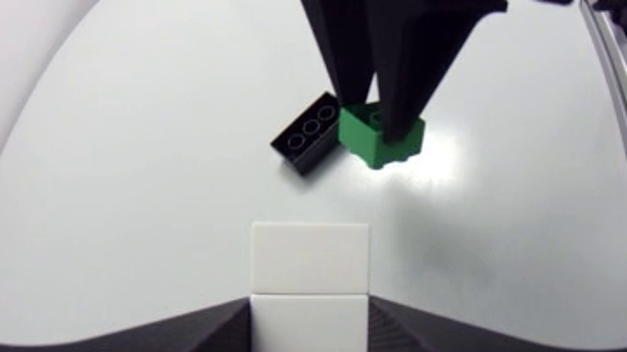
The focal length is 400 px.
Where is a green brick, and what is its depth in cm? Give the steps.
Pixel: (362, 129)
Opposite edges: (340, 122), (418, 151)
Size in pixels = sqrt((418 - 340)^2 + (151 - 122)^2) = 83 px
Real size: about 4.1 cm
Depth = focal length * real size / size in pixels = 400 * 4.1 / 83 = 19.8 cm
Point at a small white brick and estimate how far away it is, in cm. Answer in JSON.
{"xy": [308, 326], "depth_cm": 10.2}
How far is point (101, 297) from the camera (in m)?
0.326
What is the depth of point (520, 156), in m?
0.249
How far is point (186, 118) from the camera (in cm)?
38.5
